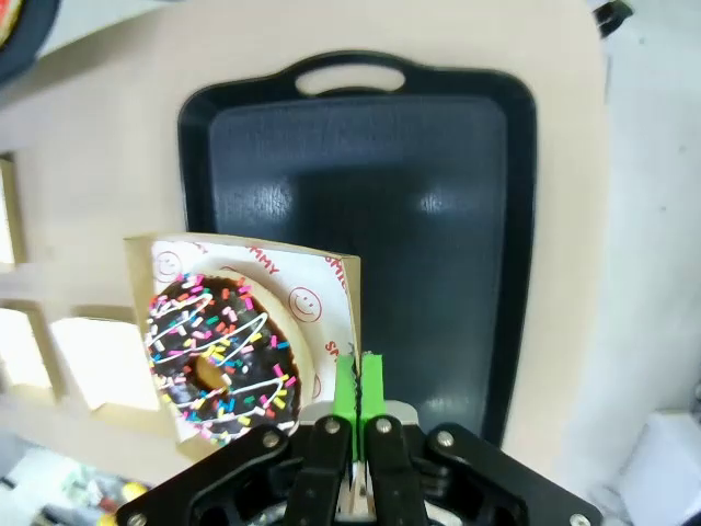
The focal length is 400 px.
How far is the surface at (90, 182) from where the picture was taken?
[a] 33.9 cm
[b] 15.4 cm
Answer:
[a]
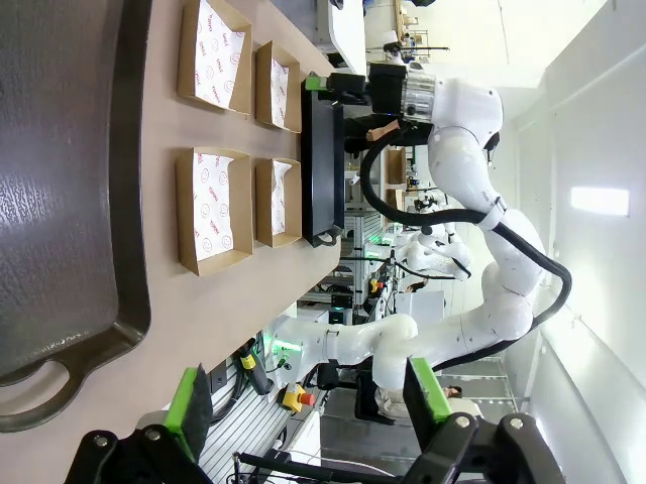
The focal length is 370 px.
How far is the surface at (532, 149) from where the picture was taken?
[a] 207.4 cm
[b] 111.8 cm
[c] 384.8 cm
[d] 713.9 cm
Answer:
[c]
